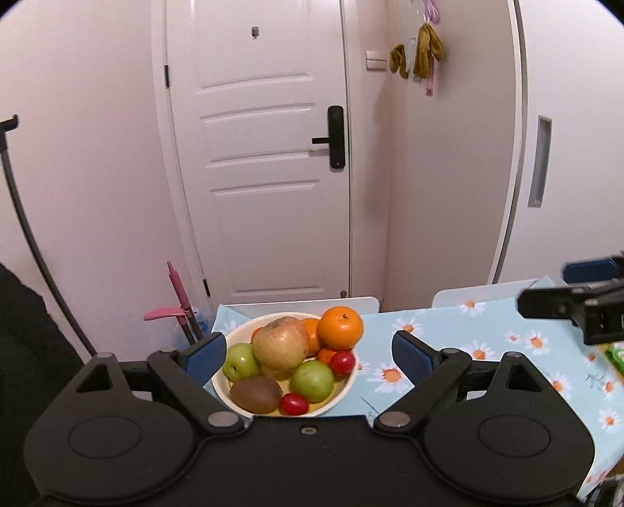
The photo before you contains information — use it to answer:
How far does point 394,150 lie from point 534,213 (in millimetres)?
762

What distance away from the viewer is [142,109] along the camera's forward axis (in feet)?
2.866

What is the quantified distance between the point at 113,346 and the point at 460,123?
3.764 feet

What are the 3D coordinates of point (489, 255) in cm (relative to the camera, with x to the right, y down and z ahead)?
(39.4, -3.1, 54.6)

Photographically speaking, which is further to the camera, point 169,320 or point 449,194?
point 169,320

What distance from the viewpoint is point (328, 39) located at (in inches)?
35.41

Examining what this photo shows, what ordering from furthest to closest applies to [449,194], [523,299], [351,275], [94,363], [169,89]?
[351,275] > [169,89] > [449,194] > [523,299] > [94,363]

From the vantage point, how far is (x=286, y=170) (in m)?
1.189

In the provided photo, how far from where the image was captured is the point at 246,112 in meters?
1.053

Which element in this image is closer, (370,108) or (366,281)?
(370,108)

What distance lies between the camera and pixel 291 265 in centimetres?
142.7

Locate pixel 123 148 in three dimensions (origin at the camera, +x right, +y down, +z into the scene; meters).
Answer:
(-0.639, -0.418, 0.786)

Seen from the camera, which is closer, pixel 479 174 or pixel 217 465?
pixel 217 465

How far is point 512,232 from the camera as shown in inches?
19.61

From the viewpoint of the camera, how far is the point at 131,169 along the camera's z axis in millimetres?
858

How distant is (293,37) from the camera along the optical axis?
89.2 cm

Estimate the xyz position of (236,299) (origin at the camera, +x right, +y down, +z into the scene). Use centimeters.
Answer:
(-38.6, 16.0, 152.3)

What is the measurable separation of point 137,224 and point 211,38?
2.708ft

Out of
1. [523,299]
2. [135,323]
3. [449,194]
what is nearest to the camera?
[523,299]

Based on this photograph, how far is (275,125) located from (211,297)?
3.085 feet

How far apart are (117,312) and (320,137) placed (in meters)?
0.987

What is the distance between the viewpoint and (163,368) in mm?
82

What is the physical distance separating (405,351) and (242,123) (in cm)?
119.1
